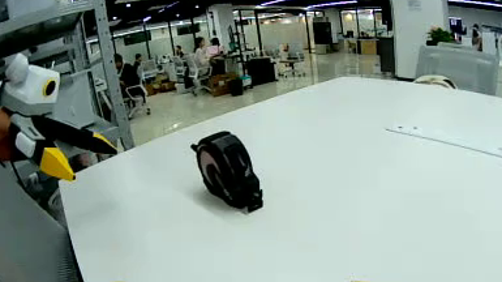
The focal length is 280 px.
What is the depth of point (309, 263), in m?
0.245
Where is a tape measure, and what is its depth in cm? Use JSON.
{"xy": [228, 169], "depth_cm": 33.3}
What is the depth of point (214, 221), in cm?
33.1
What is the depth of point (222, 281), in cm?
24.1
